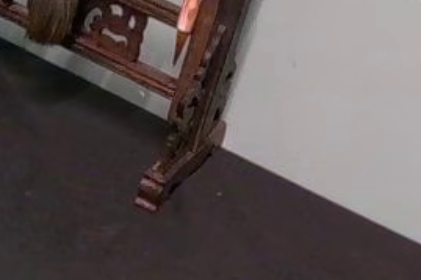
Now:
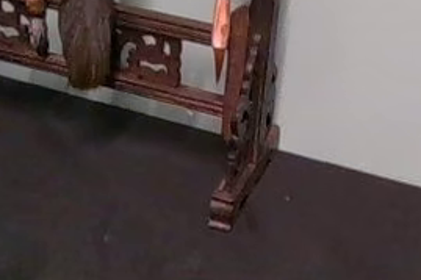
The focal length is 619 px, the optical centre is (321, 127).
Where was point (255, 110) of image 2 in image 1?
[205, 99]
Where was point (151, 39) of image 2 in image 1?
[118, 10]
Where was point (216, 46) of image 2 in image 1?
[181, 28]
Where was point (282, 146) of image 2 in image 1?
[225, 144]
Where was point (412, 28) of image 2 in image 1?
[372, 55]
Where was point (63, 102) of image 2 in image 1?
[17, 56]
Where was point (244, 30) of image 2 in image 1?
[211, 19]
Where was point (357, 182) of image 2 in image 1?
[291, 193]
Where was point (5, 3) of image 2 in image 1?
out of view
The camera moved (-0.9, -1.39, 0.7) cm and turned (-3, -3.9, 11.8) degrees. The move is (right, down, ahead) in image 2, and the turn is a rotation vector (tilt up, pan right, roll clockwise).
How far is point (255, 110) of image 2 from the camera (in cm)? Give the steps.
In image 1: (205, 99)
Lens distortion: small
With the camera's turn undone = (205, 99) rotated by (3, 3.9, -11.8) degrees = (241, 87)
Parallax in y = 87 − 110 = -23 px
Pixels from centre = 87 − 127 = -40 px
Depth = (focal length × move down − pixels from centre × move ahead) / parallax = (619 × (-1.39) − (-40) × 0.7) / (-23) = (-860.41 − (-28)) / (-23) = -832.41 / (-23) = 36.2 cm
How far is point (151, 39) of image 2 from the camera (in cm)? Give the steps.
In image 1: (118, 10)
Lens distortion: small
With the camera's turn undone = (118, 10) rotated by (3, 3.9, -11.8) degrees = (139, 19)
Parallax in y = 19 − 39 = -20 px
Pixels from centre = 19 − 127 = -108 px
Depth = (focal length × move down − pixels from centre × move ahead) / parallax = (619 × (-1.39) − (-108) × 0.7) / (-20) = (-860.41 − (-75.6)) / (-20) = -784.81 / (-20) = 39.2 cm
